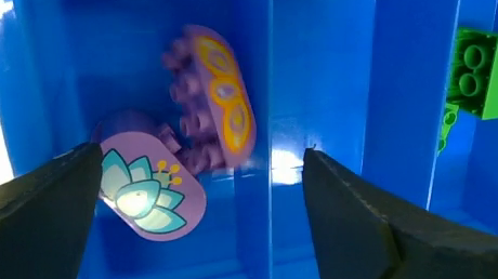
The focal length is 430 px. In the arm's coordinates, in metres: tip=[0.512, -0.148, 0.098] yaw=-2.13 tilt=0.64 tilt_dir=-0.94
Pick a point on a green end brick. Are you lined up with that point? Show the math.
Green end brick: at (487, 62)
Where the gripper would land if lowered vertically: (167, 101)
Gap right in the image ≈ 0.169 m
Gap up in the image ≈ 0.018 m
Image right, in the arm's axes = (cos(yaw), sin(yaw)) = (cos(-2.13), sin(-2.13)) = (-0.531, -0.848)
Image up, in the arm's axes = (-sin(yaw), cos(yaw)) = (0.848, -0.531)
Move = gap right × image right + gap up × image up = 0.169 × (-0.531, -0.848) + 0.018 × (0.848, -0.531) = (-0.074, -0.153) m
New position = tip + move = (0.512, -0.148) + (-0.074, -0.153) = (0.438, -0.301) m
Length of the move = √((-0.074)² + (-0.153)²) = 0.170 m
Lined up (within 0.02 m)? 0.170 ≥ 0.02, so no
